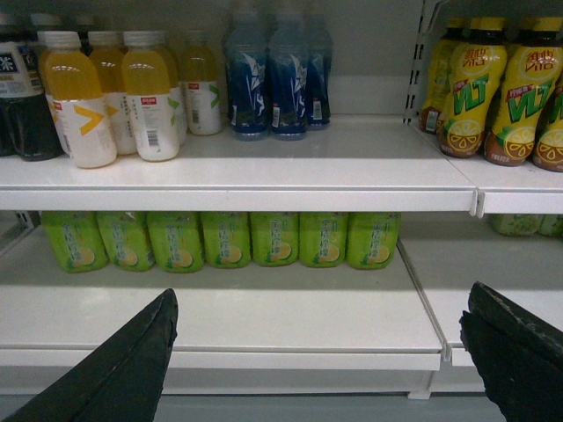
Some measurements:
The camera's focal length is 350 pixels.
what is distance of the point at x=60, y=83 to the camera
48 cm, roughly.
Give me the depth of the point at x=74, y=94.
48 cm or so.
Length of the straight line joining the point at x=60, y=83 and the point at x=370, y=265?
I get 61 cm.
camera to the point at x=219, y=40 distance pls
That's 66 cm.
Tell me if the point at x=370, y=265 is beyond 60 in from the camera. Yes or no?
No
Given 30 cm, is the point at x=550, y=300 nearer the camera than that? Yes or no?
No
